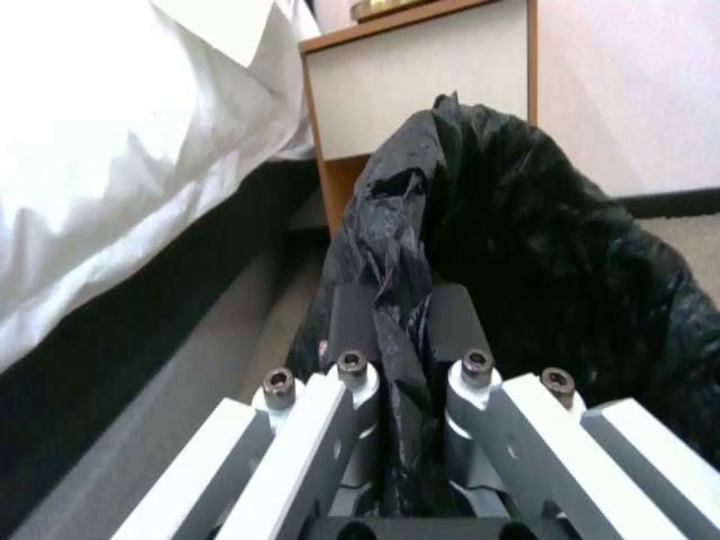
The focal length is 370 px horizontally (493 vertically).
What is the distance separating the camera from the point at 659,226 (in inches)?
33.25

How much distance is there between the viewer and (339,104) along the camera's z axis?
673mm

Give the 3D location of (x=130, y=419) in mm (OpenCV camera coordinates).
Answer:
(-271, 126, 428)

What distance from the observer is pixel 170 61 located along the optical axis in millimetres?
418

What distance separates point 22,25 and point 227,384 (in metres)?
0.461

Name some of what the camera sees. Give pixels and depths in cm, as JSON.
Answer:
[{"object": "nightstand", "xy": [420, 83], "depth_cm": 61.7}]

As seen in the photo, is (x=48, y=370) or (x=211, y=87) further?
(x=211, y=87)

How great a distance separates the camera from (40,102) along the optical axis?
0.300 metres

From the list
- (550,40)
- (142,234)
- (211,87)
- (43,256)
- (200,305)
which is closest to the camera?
(43,256)

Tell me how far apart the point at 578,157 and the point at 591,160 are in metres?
0.028

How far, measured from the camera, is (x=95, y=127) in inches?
13.17

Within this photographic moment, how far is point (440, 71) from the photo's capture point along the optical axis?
60.1cm

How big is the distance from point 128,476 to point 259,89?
0.417 meters

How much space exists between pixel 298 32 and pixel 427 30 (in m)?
0.349

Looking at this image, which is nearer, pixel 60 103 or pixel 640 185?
pixel 60 103

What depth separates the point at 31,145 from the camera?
289mm

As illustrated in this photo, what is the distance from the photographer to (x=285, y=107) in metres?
0.587

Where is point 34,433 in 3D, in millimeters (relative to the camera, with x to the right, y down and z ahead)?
(-298, 107, 334)
